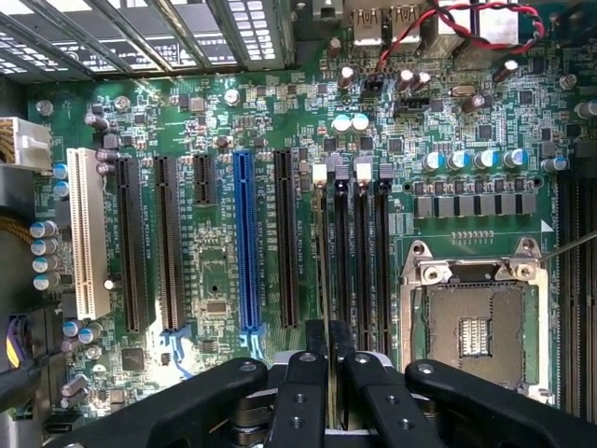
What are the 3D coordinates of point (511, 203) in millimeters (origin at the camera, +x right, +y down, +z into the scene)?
(108, -12, 184)

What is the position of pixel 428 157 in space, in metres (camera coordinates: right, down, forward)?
(0.065, -0.036, 0.183)

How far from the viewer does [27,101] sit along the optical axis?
0.196 metres

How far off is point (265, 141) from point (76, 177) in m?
0.096

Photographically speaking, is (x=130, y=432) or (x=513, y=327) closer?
(x=130, y=432)

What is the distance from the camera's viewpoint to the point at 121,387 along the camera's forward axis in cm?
20.1

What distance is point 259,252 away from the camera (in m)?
0.196

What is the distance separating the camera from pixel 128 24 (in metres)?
0.144

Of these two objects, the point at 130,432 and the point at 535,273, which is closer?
the point at 130,432

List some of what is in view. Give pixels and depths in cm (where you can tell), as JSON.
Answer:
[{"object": "empty CPU socket", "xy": [474, 327], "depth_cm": 19.1}, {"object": "motherboard", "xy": [215, 280], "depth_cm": 19.7}, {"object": "ram", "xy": [323, 252]}]

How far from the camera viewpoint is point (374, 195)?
0.619 ft

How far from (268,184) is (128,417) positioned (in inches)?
5.27

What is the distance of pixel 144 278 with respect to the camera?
0.196m

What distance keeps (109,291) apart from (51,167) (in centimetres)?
7.3

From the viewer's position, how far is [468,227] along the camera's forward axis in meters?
0.190

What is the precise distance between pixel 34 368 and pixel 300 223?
5.29 inches

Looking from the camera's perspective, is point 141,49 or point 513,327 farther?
point 513,327

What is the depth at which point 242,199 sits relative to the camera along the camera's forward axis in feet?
0.609
